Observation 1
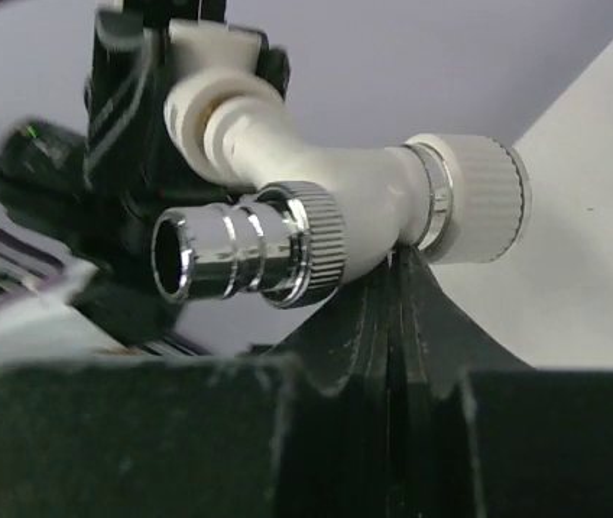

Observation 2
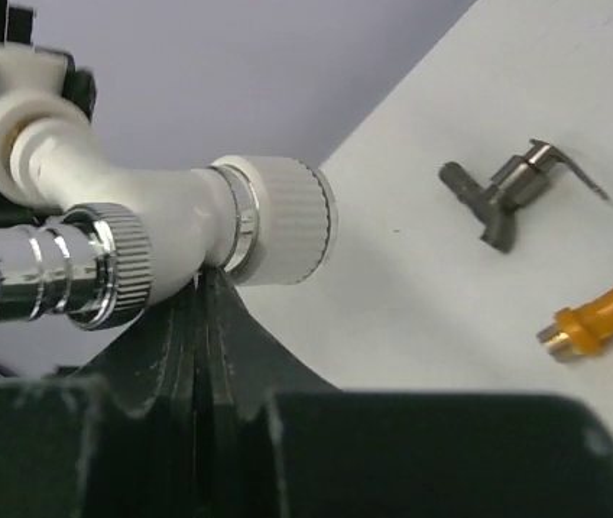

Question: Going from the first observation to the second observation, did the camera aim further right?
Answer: Yes.

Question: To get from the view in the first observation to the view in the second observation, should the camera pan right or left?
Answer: Right.

